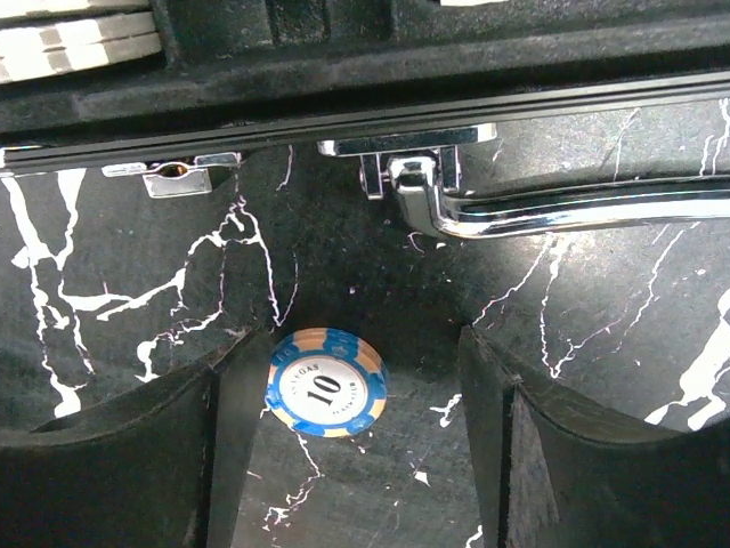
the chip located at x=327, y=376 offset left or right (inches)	0.4 to the left
